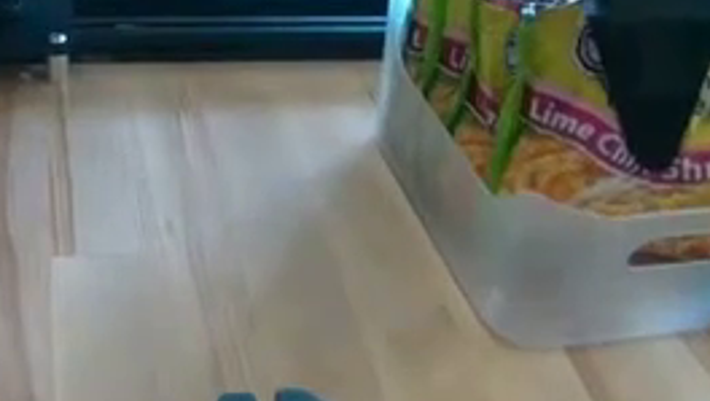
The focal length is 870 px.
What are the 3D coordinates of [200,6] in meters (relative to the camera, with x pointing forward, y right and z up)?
(0.582, -0.104, 0.128)

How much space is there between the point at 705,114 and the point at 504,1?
0.09 m

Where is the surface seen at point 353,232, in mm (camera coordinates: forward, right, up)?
(443, -3, -17)

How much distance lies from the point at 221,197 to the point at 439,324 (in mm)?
127

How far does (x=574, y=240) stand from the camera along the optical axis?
37.7 centimetres

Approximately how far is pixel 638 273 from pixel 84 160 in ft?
0.89

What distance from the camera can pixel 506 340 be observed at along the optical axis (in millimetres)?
403

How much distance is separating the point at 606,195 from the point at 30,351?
240 mm

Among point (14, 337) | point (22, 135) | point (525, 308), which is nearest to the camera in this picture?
point (14, 337)

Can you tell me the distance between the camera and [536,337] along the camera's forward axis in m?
0.40

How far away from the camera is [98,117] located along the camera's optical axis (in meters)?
0.48

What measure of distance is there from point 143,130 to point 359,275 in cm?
15.4

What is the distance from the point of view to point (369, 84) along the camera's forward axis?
1.848ft

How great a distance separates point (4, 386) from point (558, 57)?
251 millimetres

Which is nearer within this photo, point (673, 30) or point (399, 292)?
point (673, 30)

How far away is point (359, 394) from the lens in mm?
360

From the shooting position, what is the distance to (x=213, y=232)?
0.42 meters

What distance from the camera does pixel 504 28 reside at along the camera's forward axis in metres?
0.39

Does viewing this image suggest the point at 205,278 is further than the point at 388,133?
No

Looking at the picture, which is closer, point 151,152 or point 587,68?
point 587,68

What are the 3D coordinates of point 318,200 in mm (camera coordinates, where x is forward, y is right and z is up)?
(460, -21, -1)

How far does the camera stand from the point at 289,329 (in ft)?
1.25

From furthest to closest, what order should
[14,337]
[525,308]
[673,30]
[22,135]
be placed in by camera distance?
[22,135] → [525,308] → [14,337] → [673,30]
